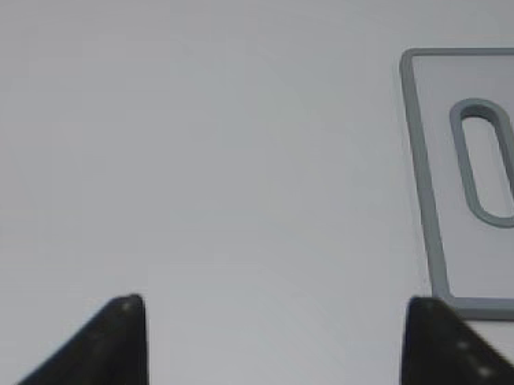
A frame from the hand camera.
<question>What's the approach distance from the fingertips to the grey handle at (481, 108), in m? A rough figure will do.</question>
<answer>Still 0.36 m.</answer>
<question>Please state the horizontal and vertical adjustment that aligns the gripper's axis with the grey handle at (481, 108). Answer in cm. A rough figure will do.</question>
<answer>In the gripper's own frame, pointing the fingers straight at the grey handle at (481, 108) calls for a shift of 15 cm right and 6 cm down.</answer>
